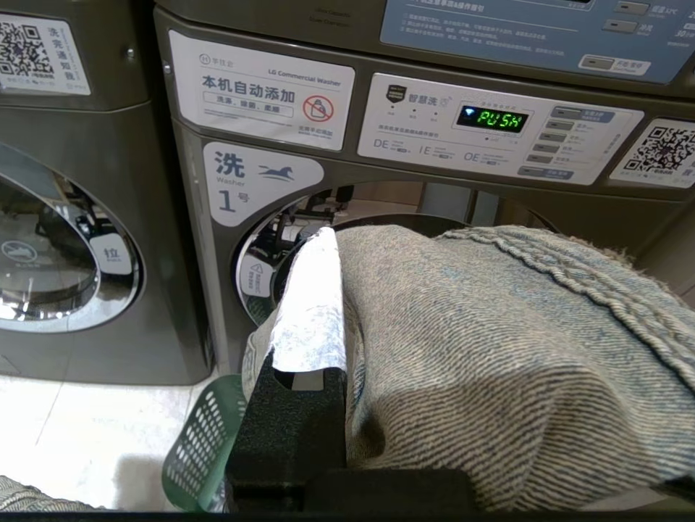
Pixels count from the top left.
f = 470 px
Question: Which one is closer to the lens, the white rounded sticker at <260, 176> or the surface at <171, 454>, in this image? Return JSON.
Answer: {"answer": "white rounded sticker at <260, 176>"}

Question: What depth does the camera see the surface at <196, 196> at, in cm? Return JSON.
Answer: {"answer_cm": 63.8}

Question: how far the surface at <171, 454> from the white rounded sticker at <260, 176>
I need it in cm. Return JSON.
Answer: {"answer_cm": 56.6}

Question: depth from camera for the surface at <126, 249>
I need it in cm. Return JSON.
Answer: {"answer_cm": 75.8}

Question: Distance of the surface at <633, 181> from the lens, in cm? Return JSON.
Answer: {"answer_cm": 57.6}

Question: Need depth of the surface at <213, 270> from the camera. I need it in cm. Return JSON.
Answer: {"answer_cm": 77.7}

